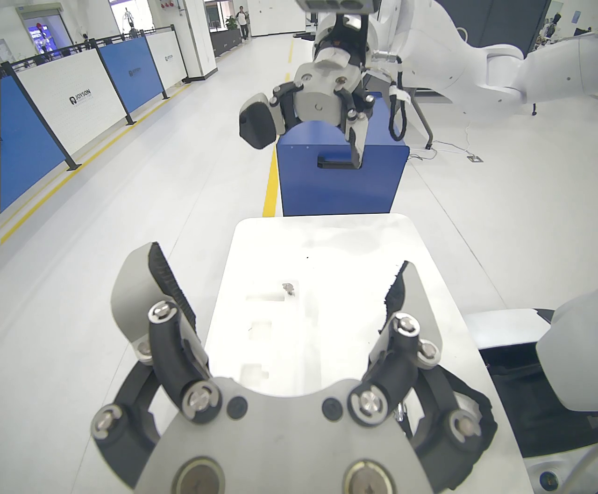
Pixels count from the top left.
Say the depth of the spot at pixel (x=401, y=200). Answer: 5.9 feet
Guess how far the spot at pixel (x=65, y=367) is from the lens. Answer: 3.4 feet
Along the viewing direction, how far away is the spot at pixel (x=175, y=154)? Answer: 8.6 feet
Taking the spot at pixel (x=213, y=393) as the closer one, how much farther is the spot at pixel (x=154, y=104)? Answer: 13.7 feet
